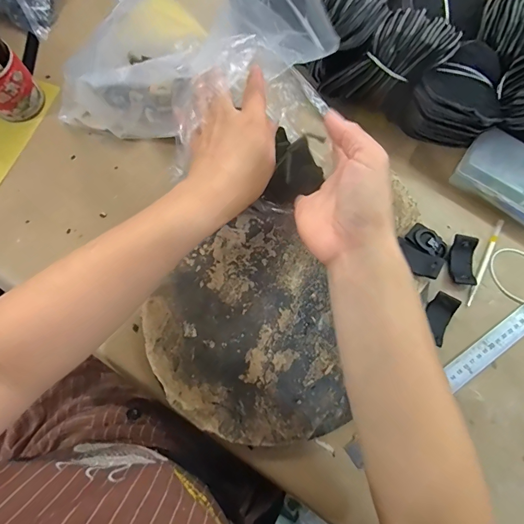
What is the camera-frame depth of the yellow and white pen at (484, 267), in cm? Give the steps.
Edges: (501, 219), (467, 307)
Physical size parallel to the image plane ≈ 11.2 cm
Apparent size = √((501 - 467)² + (307 - 219)²) = 94 px
Focal length ≈ 360 px
Depth = focal length · physical size / apparent size = 360 · 11.2 / 94 = 42.9 cm
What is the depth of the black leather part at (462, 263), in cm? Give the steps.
Edges: (463, 235), (460, 285)
Physical size parallel to the image plane ≈ 5.8 cm
Apparent size = √((463 - 460)² + (285 - 235)²) = 50 px
Depth = focal length · physical size / apparent size = 360 · 5.8 / 50 = 41.8 cm
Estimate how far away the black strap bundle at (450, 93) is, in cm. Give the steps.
Edges: (465, 41), (465, 147)
Physical size parallel to the image plane ≈ 13.0 cm
Apparent size = 147 - 41 = 106 px
Depth = focal length · physical size / apparent size = 360 · 13.0 / 106 = 44.2 cm
